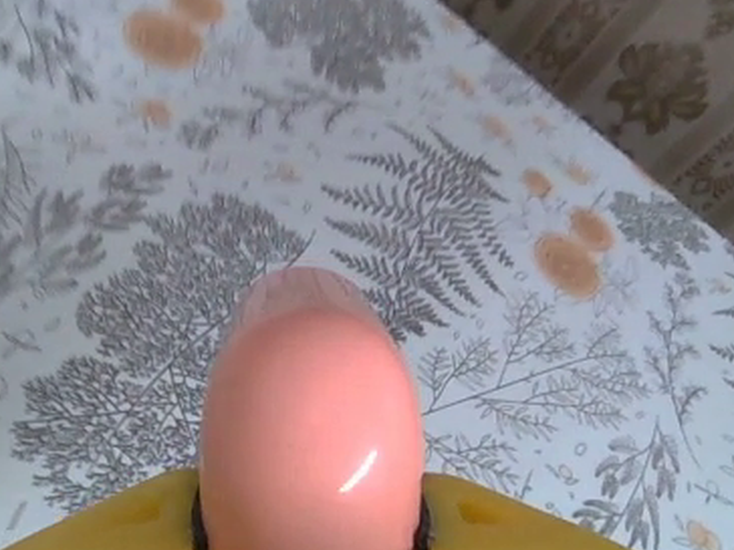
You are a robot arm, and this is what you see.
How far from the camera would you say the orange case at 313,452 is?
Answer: about 0.067 metres
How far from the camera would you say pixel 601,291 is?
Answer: about 0.425 metres
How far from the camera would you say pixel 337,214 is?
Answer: about 0.364 metres
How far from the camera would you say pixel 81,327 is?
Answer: about 0.272 metres
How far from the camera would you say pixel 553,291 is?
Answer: about 0.406 metres
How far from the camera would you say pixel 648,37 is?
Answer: about 0.541 metres
